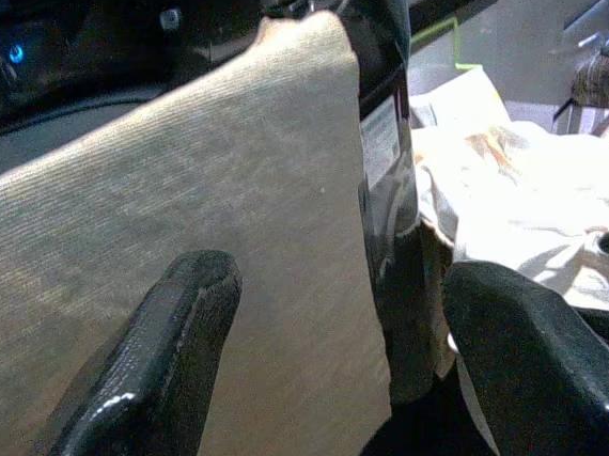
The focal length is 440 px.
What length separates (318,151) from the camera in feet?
0.84

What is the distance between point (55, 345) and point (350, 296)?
8.06 inches

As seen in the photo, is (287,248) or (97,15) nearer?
(287,248)

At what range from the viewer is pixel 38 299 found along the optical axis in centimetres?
16.5

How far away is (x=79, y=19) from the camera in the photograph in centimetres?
53.3

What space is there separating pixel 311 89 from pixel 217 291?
18.1 centimetres

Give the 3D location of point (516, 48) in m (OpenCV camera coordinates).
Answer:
(0.478, -0.404, 0.965)

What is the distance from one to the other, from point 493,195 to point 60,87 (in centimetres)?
55.0

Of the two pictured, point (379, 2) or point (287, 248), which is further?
point (379, 2)

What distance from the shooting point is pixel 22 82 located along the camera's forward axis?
547 millimetres

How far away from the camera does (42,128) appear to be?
60.5cm

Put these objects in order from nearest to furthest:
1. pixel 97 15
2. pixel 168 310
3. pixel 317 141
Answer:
pixel 168 310 → pixel 317 141 → pixel 97 15

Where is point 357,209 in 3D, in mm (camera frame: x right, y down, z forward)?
(38, -13, 305)

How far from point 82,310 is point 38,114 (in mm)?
531

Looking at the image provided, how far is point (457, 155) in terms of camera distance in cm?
45.2

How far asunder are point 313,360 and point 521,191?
26.2 centimetres

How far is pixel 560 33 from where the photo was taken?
3.613 feet

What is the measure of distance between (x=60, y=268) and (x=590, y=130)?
1716 mm

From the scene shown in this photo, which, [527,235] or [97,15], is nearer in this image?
[527,235]

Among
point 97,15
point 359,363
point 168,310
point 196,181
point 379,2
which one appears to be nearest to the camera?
point 168,310

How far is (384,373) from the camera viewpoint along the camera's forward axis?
1.308 ft

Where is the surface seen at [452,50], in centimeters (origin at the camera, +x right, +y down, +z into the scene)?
(27.3, -32.7, 79.3)

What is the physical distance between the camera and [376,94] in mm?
306
